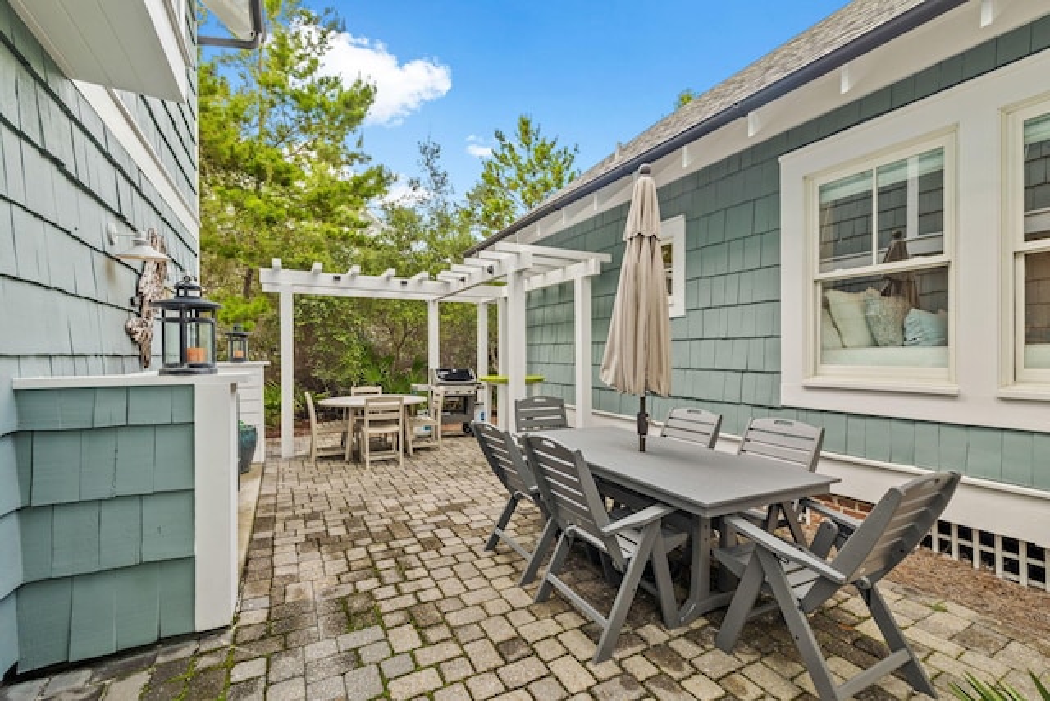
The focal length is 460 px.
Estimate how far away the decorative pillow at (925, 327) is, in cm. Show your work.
Edge pixels: (903, 328), (947, 328)
True size ≈ 31.4 cm
Size in pixels = 947 − 903 = 44 px
Distance = focal length × true size ÷ size in pixels = 460 × 31.4 ÷ 44 = 328.3 cm
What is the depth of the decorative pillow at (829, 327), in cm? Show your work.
Edge pixels: (826, 307), (827, 350)
True size ≈ 35.8 cm
Size in pixels = √((827 − 826)² + (350 − 307)²) = 43 px
Distance = focal length × true size ÷ size in pixels = 460 × 35.8 ÷ 43 = 383.0 cm
